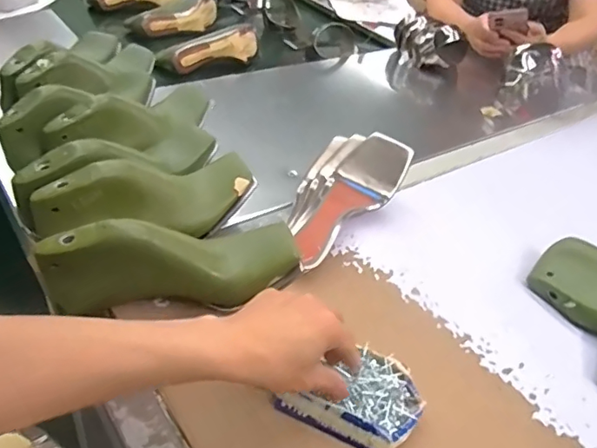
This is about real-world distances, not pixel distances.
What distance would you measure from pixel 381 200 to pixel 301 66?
544 mm

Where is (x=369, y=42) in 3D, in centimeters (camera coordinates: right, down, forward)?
(18.2, -46.6, 132.1)

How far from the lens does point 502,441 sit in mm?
469

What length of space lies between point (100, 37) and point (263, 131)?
34.5 centimetres

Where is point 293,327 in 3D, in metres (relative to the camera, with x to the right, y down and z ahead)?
(-0.004, 0.077, 0.386)

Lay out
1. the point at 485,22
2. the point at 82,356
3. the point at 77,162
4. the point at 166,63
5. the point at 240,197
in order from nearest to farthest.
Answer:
the point at 82,356, the point at 77,162, the point at 240,197, the point at 166,63, the point at 485,22

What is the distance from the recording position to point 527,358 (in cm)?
54.5

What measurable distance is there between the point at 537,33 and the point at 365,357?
1028 mm

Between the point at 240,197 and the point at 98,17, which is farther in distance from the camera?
the point at 98,17

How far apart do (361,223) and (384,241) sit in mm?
40

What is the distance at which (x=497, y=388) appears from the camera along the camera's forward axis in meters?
0.512

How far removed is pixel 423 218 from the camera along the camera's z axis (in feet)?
2.329

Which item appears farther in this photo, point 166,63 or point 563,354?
point 166,63

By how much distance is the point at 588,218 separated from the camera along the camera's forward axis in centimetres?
77.8

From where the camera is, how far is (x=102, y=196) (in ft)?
1.738

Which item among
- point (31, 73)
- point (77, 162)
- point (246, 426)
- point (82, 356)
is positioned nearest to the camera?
point (82, 356)

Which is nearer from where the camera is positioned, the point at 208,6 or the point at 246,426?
the point at 246,426

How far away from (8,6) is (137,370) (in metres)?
1.088

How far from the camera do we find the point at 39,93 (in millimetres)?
630

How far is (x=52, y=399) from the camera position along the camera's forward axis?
29.9 cm

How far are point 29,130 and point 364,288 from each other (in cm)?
43.7

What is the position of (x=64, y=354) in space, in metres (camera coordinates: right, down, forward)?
(-0.131, 0.073, 0.294)

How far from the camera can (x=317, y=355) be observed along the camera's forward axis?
1.301 ft
